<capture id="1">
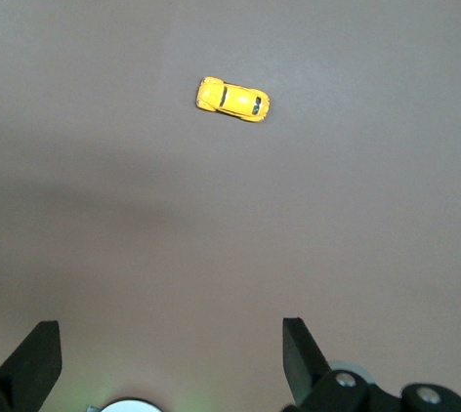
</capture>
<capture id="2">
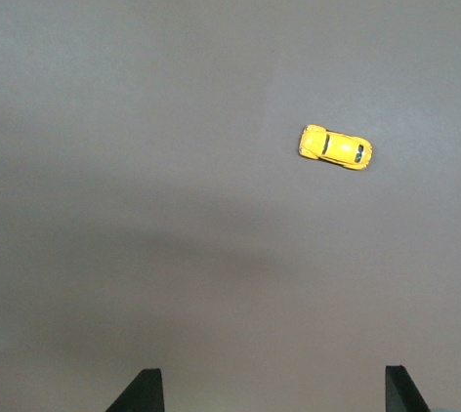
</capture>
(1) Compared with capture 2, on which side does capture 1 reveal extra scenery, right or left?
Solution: right
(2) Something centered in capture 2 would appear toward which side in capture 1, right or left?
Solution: left
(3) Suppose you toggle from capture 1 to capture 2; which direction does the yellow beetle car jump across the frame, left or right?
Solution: right
